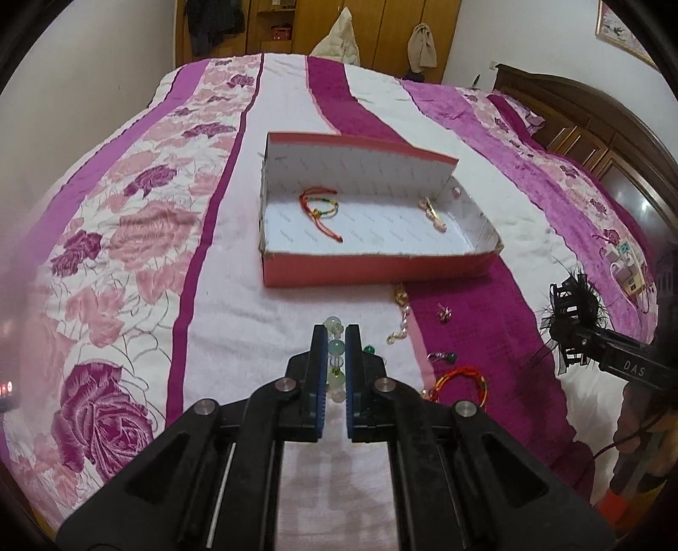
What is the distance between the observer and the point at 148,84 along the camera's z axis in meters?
1.293

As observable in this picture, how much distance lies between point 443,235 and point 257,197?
0.249 meters

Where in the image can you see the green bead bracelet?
(334,349)

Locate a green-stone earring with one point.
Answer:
(369,350)

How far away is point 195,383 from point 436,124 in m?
0.972

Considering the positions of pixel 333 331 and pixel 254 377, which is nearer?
pixel 333 331

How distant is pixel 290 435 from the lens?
0.214 feet

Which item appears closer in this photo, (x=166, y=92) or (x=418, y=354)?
(x=418, y=354)

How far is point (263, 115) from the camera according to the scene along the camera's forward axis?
1.801ft

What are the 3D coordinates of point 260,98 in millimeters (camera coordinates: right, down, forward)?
(-236, -546, 674)

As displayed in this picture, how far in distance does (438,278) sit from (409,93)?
3.577 ft

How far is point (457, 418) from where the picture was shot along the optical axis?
0.198ft

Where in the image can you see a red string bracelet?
(320, 207)

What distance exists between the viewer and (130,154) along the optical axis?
371 mm

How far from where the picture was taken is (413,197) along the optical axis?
380 millimetres

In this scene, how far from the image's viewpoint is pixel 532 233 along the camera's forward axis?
1.242ft

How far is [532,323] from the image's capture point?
24.7 centimetres

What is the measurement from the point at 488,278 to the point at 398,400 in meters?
0.280

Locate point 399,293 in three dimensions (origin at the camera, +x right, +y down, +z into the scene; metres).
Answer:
(0.064, 0.022, 0.250)

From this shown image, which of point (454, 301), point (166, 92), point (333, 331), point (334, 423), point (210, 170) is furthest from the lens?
point (166, 92)

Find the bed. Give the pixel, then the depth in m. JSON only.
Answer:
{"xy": [237, 322], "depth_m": 0.203}
